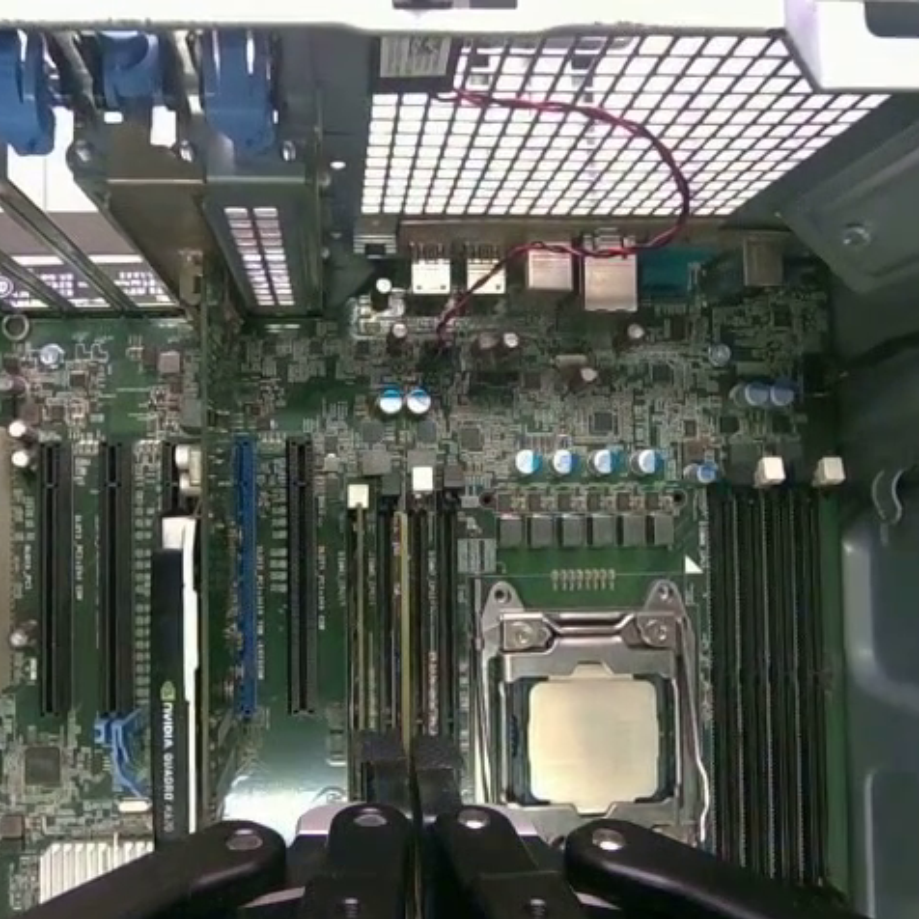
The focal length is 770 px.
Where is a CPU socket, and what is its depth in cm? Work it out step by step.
Location: (593, 742)
Opposite edges: (477, 713), (697, 711)
Size in pixels = sqrt((697 - 477)**2 + (713 - 711)**2) = 220 px
Real size ~ 7.4 cm
Depth = focal length * real size / size in pixels = 770 * 7.4 / 220 = 25.9 cm
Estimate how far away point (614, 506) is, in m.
0.26
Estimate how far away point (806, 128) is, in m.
0.17
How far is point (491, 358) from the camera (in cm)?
26.1
